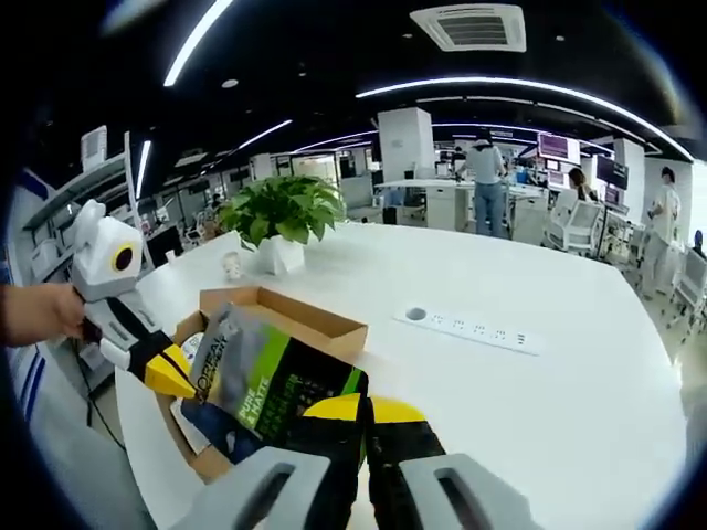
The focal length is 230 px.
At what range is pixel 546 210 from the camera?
2020 millimetres

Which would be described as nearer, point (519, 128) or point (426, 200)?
point (426, 200)

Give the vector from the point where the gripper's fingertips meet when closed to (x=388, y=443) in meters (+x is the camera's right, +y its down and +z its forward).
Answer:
(-0.003, -0.003, -0.063)

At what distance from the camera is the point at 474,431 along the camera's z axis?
223 millimetres

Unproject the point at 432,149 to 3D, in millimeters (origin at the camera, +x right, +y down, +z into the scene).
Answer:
(1619, -3246, 4656)

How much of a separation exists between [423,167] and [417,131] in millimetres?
846

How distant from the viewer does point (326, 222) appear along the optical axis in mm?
628

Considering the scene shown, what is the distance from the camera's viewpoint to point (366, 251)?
0.79m

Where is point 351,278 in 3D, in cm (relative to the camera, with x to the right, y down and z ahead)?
(-3.2, -2.1, 61.4)

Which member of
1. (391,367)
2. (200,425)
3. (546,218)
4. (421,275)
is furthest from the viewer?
(546,218)

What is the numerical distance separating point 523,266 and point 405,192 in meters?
3.89

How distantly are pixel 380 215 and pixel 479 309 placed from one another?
136.18 inches

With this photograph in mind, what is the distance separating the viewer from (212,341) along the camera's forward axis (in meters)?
0.15

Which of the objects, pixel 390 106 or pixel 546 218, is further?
pixel 390 106

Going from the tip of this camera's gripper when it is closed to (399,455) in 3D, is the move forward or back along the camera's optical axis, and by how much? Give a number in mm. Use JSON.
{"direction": "back", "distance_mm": 69}

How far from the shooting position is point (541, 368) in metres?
0.28

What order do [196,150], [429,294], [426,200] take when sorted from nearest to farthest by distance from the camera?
[429,294], [426,200], [196,150]

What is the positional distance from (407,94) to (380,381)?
5.31 m

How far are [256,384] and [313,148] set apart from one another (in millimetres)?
6584

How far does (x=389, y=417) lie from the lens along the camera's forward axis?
81 millimetres

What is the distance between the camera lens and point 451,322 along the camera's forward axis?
414 millimetres

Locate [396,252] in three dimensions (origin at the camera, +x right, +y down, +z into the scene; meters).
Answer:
(0.105, -0.112, 0.752)

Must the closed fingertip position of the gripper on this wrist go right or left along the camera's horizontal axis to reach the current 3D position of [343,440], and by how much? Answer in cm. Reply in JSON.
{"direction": "left", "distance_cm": 1.8}

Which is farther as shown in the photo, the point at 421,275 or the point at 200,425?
the point at 421,275

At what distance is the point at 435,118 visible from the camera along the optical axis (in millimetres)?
4758

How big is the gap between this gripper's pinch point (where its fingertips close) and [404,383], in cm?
20.6

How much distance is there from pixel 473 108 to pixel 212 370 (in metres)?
6.31
